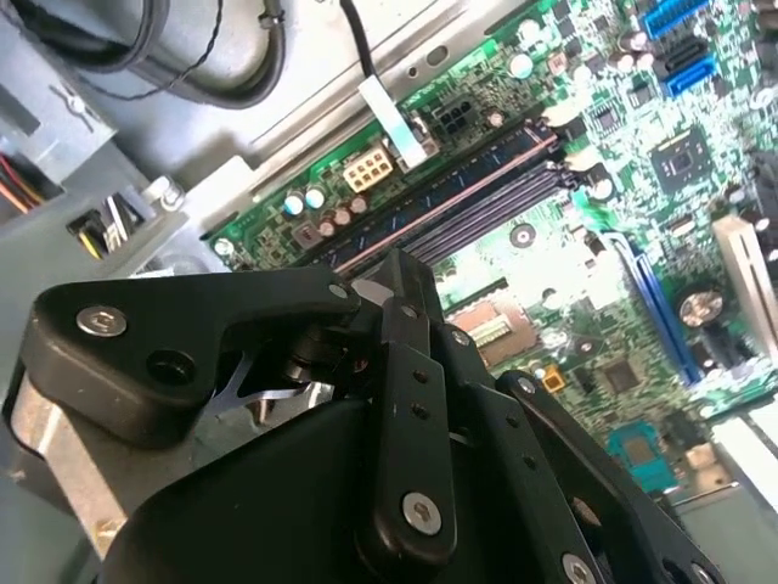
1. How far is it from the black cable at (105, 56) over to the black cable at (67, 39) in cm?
Approx. 1.3 cm.
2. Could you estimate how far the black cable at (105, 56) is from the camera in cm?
Approx. 17.3 cm.
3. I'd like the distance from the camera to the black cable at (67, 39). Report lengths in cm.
Approx. 17.0 cm.
